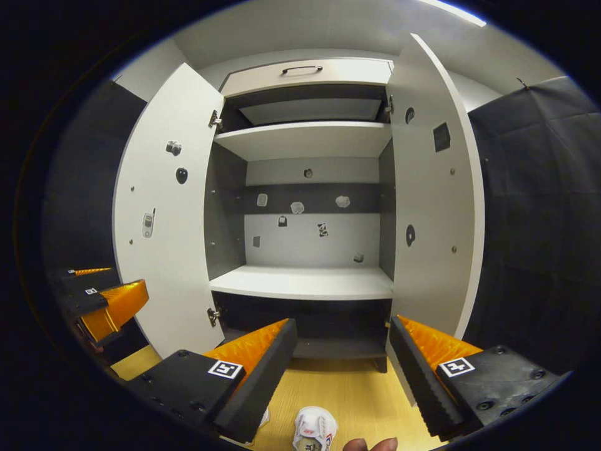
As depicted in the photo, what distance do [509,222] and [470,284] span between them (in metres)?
0.89

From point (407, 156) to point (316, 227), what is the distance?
0.44 meters

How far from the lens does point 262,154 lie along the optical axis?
2.152 ft

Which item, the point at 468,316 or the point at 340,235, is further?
the point at 340,235

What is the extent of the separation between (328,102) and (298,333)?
81.7 cm

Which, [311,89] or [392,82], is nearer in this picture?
[392,82]

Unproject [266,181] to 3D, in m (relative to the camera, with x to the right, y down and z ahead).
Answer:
(-0.134, -0.188, 0.738)

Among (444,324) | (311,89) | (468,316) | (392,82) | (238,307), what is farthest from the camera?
(238,307)

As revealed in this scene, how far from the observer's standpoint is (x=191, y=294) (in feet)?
1.29

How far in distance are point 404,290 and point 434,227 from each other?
170 millimetres

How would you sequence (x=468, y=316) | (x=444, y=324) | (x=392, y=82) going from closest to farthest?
(x=468, y=316), (x=444, y=324), (x=392, y=82)

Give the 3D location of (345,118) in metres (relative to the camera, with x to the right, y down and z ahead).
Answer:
(0.145, -0.453, 0.634)

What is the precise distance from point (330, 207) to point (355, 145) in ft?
0.85

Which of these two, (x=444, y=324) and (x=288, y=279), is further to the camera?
(x=288, y=279)

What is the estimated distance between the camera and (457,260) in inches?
6.34

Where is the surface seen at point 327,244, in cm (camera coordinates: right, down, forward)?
(9.3, 7.7, 69.8)

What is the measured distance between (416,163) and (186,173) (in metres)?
0.46

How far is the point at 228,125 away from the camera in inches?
20.48

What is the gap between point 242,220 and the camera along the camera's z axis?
73.5cm

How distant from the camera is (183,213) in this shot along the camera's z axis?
38.8cm

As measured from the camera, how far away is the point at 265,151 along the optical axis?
63.0 centimetres

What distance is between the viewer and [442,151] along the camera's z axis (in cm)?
18.5

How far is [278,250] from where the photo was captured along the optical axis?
73.2cm
